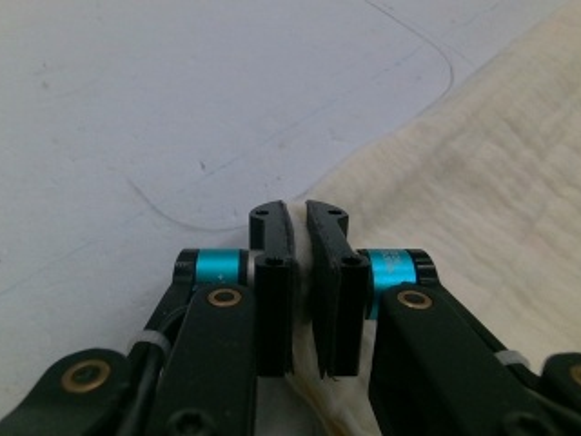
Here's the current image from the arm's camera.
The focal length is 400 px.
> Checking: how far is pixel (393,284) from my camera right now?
7.8 centimeters
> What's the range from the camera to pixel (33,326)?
9.7 centimeters
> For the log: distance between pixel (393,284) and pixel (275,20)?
14.9 centimeters
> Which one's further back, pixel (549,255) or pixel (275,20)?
pixel (275,20)
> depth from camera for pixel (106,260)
10.9 centimeters
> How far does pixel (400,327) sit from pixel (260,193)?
7.5 centimeters
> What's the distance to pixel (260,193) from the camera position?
12.8 centimeters
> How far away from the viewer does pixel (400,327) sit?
6.3 centimeters
